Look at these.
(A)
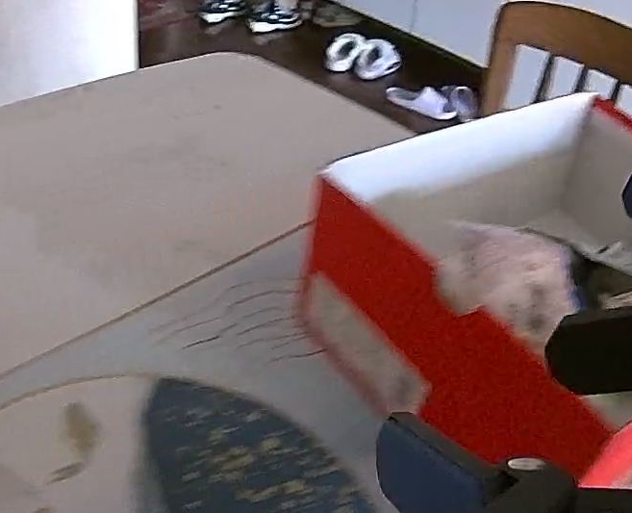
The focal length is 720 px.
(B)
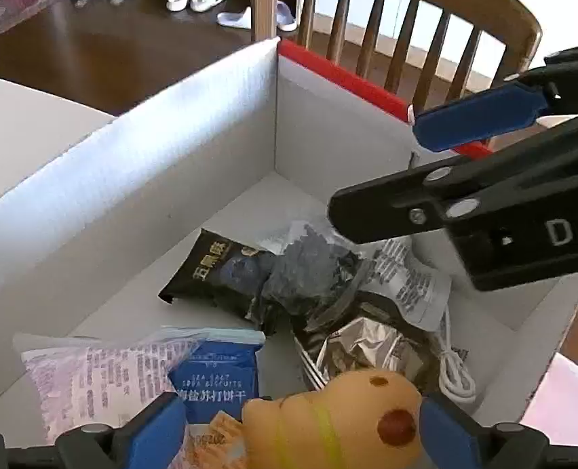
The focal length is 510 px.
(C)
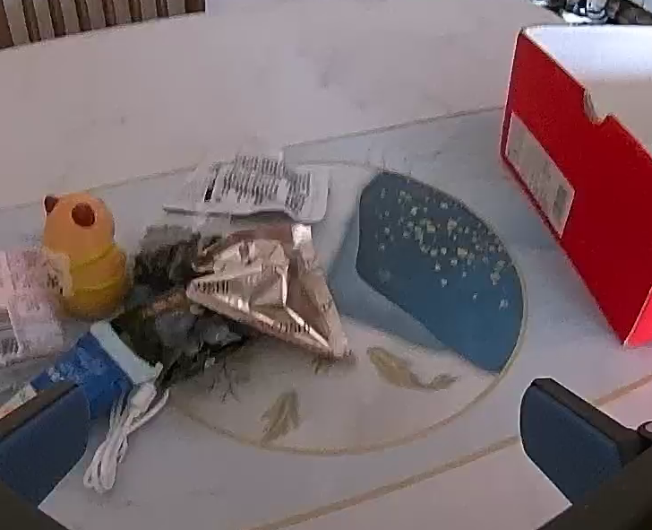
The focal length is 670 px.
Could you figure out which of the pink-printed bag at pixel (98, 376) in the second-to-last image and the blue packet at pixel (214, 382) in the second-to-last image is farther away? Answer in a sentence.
Depth comparison of the pink-printed bag at pixel (98, 376) in the second-to-last image and the blue packet at pixel (214, 382) in the second-to-last image: the farther is the blue packet.
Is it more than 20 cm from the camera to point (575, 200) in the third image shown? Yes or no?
Yes
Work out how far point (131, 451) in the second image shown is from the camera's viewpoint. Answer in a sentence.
In camera coordinates, point (131, 451) in the second image shown has a depth of 9.9 cm.
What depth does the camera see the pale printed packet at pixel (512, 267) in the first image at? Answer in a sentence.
Looking through the camera, the pale printed packet at pixel (512, 267) in the first image is about 37.2 cm away.
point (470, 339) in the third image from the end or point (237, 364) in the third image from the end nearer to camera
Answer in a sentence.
Of point (470, 339) in the third image from the end and point (237, 364) in the third image from the end, the one in front from the camera's view is point (470, 339) in the third image from the end.
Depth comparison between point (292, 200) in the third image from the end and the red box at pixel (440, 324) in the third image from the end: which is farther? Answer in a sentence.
Of point (292, 200) in the third image from the end and the red box at pixel (440, 324) in the third image from the end, the camera is farther from point (292, 200) in the third image from the end.
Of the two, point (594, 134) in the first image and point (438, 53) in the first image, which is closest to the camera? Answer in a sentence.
Of the two, point (594, 134) in the first image and point (438, 53) in the first image, the one nearest the camera is point (594, 134) in the first image.
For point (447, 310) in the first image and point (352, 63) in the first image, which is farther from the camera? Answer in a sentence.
Looking at point (447, 310) in the first image and point (352, 63) in the first image, the one further back is point (352, 63) in the first image.
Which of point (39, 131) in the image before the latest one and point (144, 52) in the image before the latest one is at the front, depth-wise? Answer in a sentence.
Of point (39, 131) in the image before the latest one and point (144, 52) in the image before the latest one, the shallower in depth is point (39, 131) in the image before the latest one.
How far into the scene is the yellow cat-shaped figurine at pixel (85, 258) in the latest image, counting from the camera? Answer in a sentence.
The z-distance from the camera to the yellow cat-shaped figurine at pixel (85, 258) in the latest image is 34.7 cm.
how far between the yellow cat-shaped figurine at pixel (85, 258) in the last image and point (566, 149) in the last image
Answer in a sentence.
The straight-line distance between the yellow cat-shaped figurine at pixel (85, 258) in the last image and point (566, 149) in the last image is 29.8 cm.
